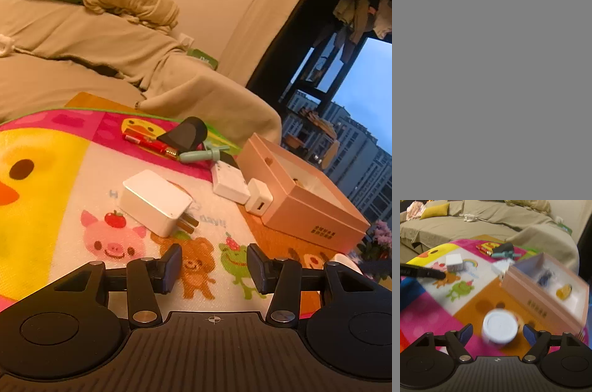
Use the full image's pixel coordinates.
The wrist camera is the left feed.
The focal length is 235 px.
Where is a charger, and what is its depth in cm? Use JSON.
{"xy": [157, 203], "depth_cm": 18.3}
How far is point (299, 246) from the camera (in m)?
0.30
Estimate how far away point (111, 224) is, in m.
0.17
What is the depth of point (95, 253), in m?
0.14
